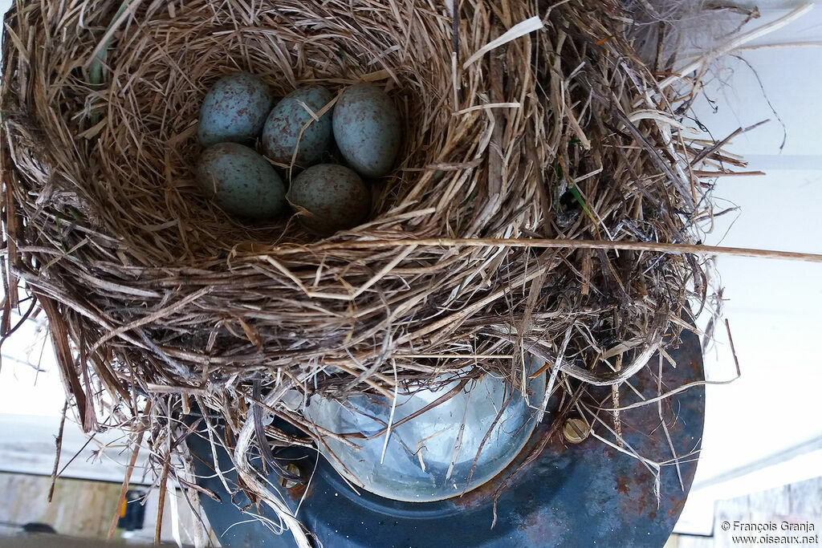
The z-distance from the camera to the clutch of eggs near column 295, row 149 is 24.7 centimetres.
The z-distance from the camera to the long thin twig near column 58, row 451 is 21.5 centimetres.
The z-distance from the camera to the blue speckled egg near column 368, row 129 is 23.9 centimetres.
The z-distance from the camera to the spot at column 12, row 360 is 31.4 centimetres.
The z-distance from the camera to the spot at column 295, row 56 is 27.0 centimetres.
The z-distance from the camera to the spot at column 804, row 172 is 24.9 centimetres.
